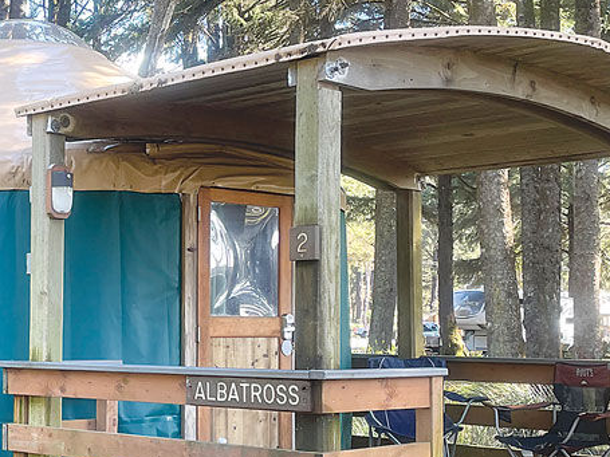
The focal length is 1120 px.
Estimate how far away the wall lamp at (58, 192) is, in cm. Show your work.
Endpoints: (60, 164), (60, 220)
Real size ≈ 25.7 cm
Size in pixels = 220 − 164 = 56 px
Depth = focal length × real size ÷ size in pixels = 1120 × 25.7 ÷ 56 = 514.0 cm
